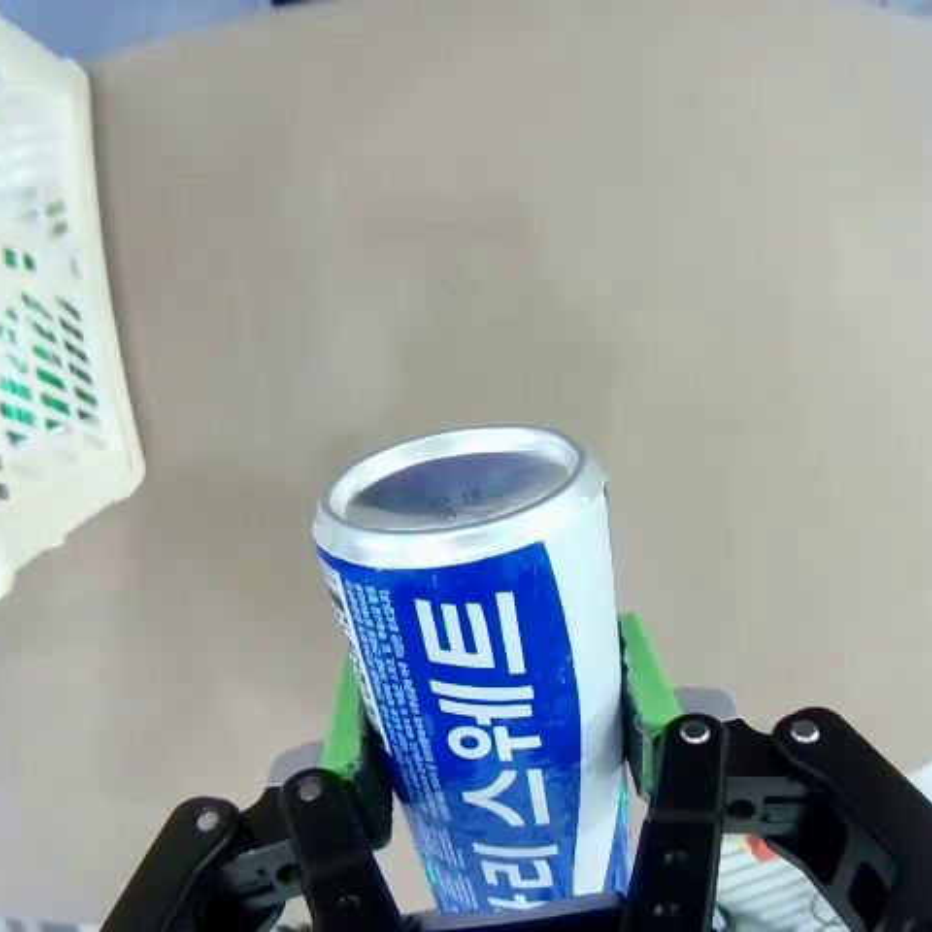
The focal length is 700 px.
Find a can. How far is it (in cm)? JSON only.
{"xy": [484, 680], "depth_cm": 10.7}
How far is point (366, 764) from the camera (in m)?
0.11
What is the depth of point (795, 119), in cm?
34.8
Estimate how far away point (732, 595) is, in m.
0.41
